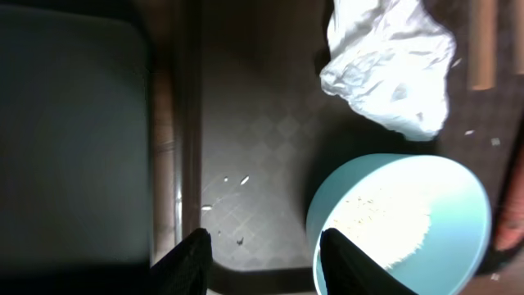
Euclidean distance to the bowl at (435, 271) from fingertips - 0.159 m
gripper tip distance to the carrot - 0.247 m
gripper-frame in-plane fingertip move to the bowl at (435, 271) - right by 0.121 m / down by 0.086 m
